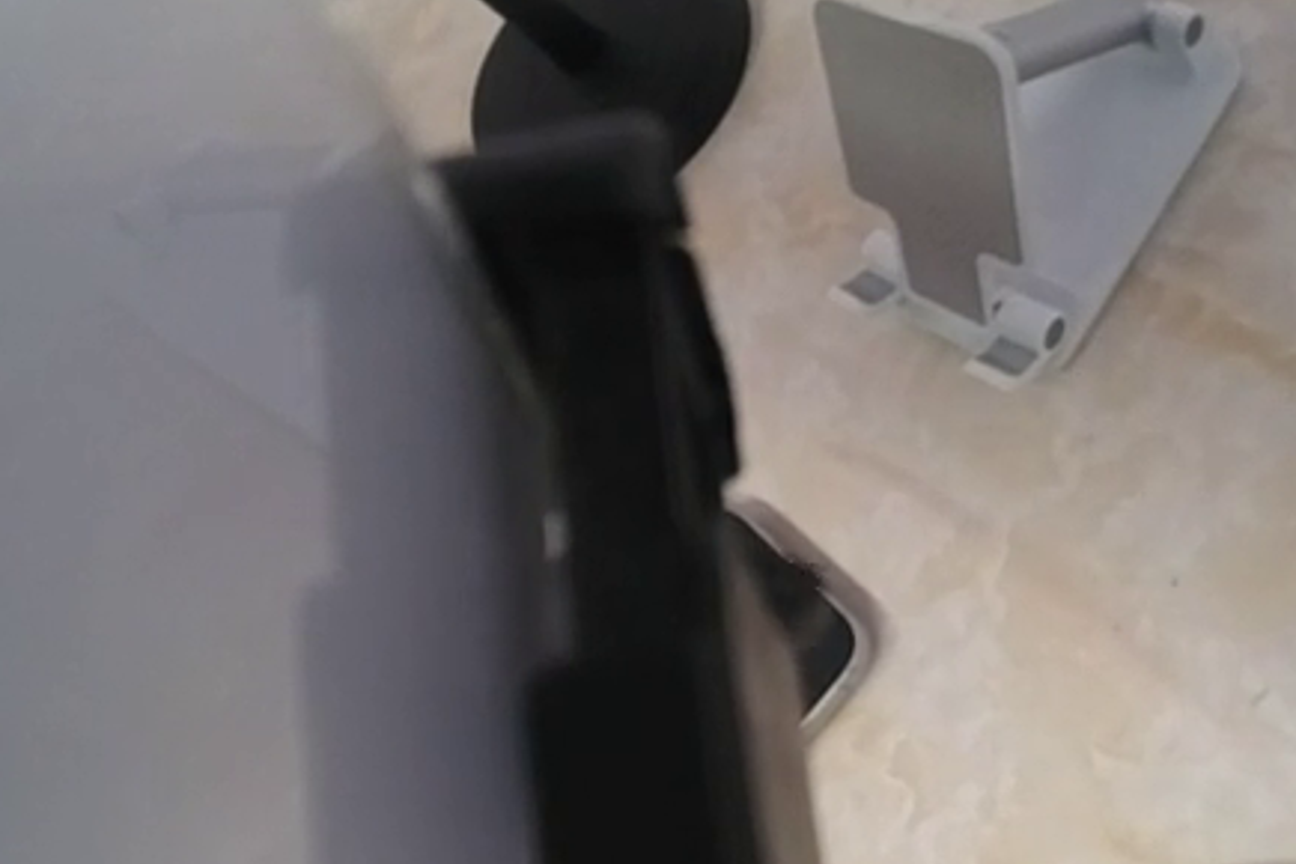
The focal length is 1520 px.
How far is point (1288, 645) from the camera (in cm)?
35.0
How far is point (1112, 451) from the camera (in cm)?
38.8
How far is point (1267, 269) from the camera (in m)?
0.377
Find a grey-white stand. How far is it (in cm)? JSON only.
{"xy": [987, 138], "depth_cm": 34.4}
